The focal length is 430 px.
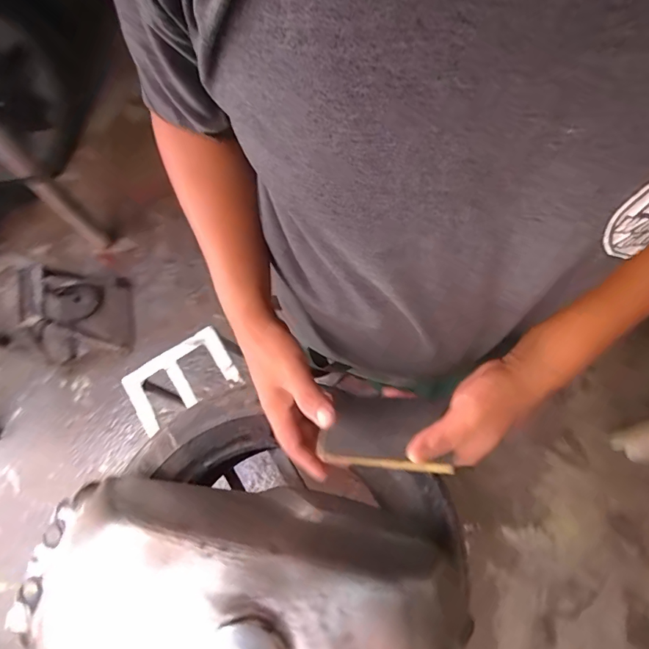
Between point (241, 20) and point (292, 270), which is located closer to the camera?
point (241, 20)

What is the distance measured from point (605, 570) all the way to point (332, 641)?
4.275 feet

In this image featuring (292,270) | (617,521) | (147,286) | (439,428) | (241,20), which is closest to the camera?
(241,20)

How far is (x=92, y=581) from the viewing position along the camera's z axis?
49.6cm

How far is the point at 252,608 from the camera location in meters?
0.375

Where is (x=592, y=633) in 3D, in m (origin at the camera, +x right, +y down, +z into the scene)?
(0.765, 0.882, 1.212)

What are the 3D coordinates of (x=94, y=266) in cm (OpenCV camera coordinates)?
(-80.2, -20.3, 148.2)

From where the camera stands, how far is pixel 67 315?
58.72 inches

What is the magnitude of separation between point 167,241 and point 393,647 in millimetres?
1542

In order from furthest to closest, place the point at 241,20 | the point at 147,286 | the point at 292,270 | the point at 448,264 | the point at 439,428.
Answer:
the point at 147,286 → the point at 292,270 → the point at 439,428 → the point at 448,264 → the point at 241,20

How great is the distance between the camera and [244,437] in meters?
0.645

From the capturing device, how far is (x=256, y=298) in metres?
0.410

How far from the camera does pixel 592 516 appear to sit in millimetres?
1300

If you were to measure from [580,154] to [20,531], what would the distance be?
1690 millimetres

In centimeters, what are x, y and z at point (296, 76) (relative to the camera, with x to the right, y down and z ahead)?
(-1.4, -13.0, 22.3)

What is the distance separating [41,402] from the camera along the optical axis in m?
1.398

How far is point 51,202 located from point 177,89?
4.090ft

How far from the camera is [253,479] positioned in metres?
1.348

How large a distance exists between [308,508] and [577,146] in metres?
0.454

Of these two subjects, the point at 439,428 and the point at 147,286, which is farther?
the point at 147,286

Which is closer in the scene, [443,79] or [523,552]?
[443,79]

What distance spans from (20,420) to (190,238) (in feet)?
2.796

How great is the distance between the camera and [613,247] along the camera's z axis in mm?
267
